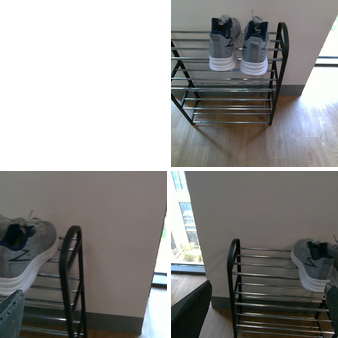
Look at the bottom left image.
* **sideways offset of the shoes @ (4, 254) from fingertips:** Left by 16.6 cm
* **fingertip approach distance the shoes @ (4, 254):** 23.9 cm
